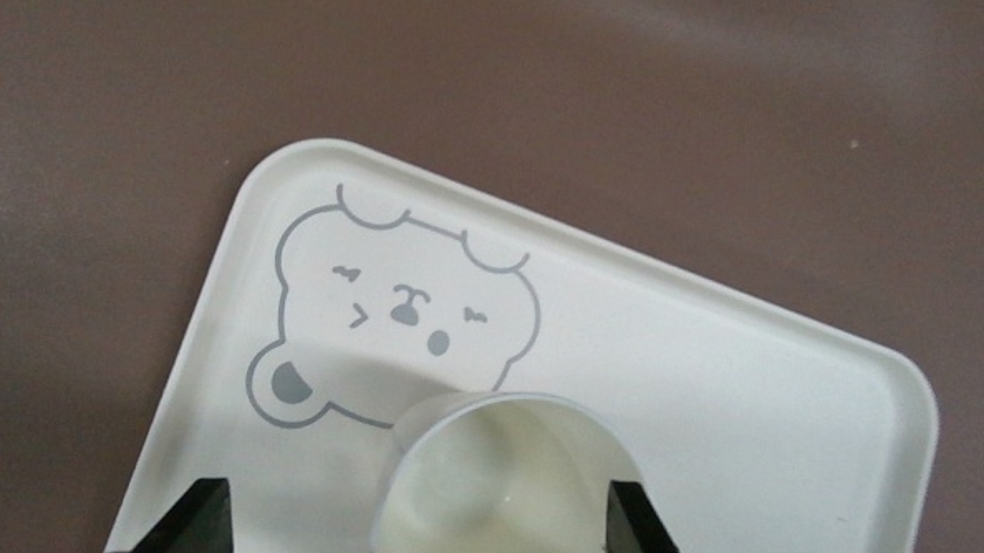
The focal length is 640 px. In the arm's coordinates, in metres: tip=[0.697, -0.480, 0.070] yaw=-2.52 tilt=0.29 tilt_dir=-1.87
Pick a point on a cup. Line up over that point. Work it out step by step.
Cup: at (496, 532)
Going straight down, the gripper lands at: (388, 464)
Offset right in the picture ≈ 0.039 m
Offset up in the picture ≈ -0.027 m
Picture right, in the arm's axes = (cos(yaw), sin(yaw)) = (cos(-2.52), sin(-2.52)) = (-0.813, -0.582)
Picture up, in the arm's axes = (-sin(yaw), cos(yaw)) = (0.582, -0.813)
Move = offset right · picture right + offset up · picture up = 0.039 · (-0.813, -0.582) + (-0.027) · (0.582, -0.813) = (-0.047, -0.001) m
Target = tip + move = (0.697, -0.480) + (-0.047, -0.001) = (0.650, -0.481) m
Distance to move = √((-0.047)² + (-0.001)²) = 0.047 m
Lined up before the move (within 0.02 m)? 0.047 ≥ 0.02, so no
